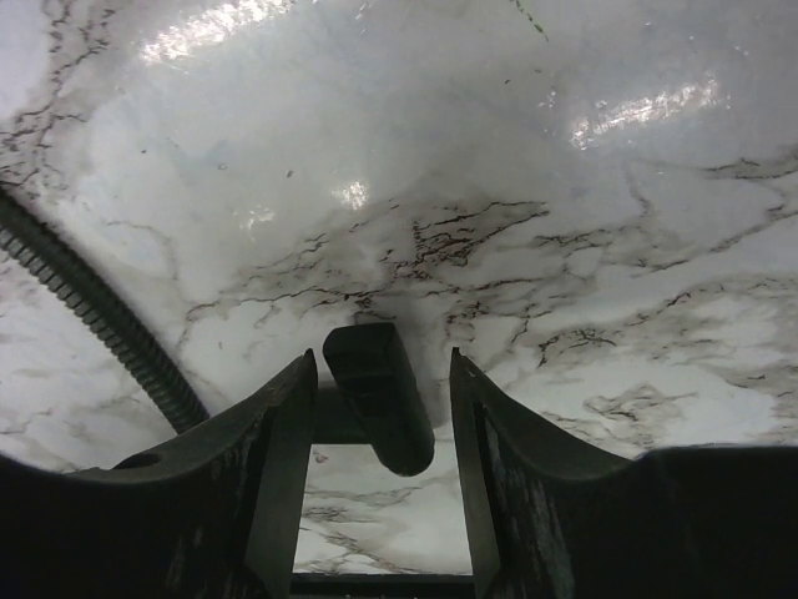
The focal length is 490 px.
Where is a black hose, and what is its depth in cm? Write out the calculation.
Position in the image: (29, 242)
Endpoints: (84, 323), (115, 293)
Apparent span = sqrt((115 - 84)**2 + (323 - 293)**2) = 43 px
Physical span ~ 1.5 cm
Distance from the camera = focal length * physical span / apparent span = 490 * 1.5 / 43 = 17.1 cm
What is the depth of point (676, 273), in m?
0.142
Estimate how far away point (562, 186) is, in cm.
13.3
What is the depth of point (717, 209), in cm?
12.9
